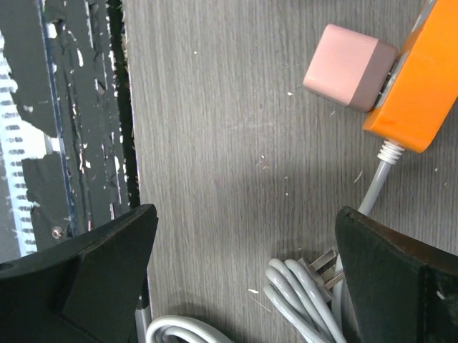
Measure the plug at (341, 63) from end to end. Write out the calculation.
Physical size ≈ 4.4 cm
Endpoints: (315, 53), (383, 81)
Apparent size = √((383 - 315)² + (81 - 53)²) = 74 px
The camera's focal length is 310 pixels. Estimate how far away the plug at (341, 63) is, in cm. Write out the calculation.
Depth = focal length · physical size / apparent size = 310 · 4.4 / 74 = 18.4 cm
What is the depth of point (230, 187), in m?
0.243
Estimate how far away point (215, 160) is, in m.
0.242
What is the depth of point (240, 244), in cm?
24.9
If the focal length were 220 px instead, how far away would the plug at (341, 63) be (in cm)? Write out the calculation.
Depth = focal length · physical size / apparent size = 220 · 4.4 / 74 = 13.1 cm
